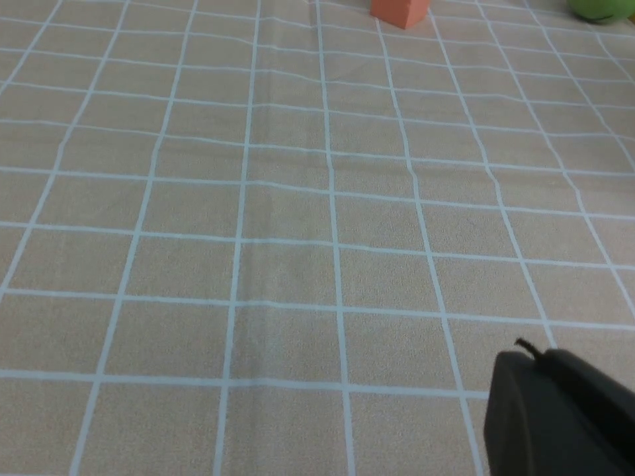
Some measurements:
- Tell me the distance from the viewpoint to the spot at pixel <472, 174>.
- 36.0 cm
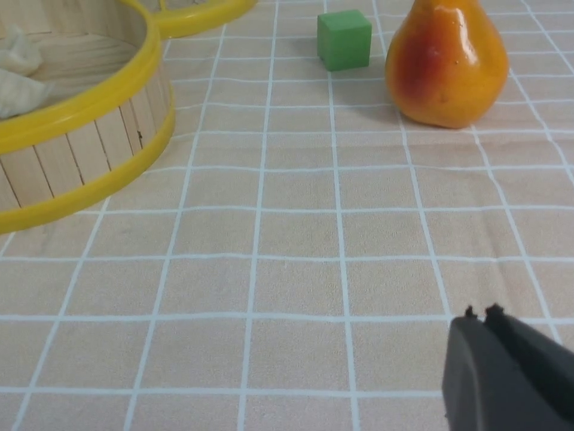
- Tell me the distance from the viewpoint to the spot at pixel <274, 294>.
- 28.0 cm
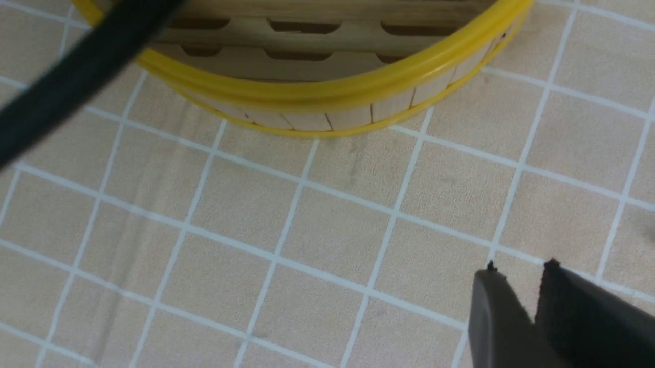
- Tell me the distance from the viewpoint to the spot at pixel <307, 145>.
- 23.3 cm
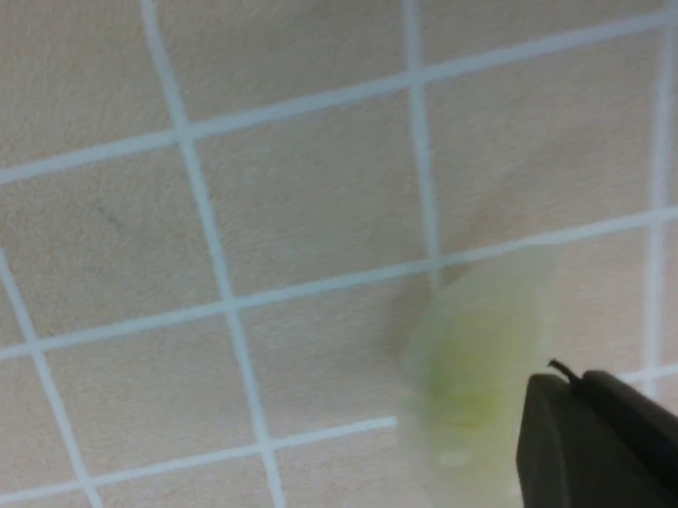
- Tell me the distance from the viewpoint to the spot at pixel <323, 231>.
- 14.4 cm
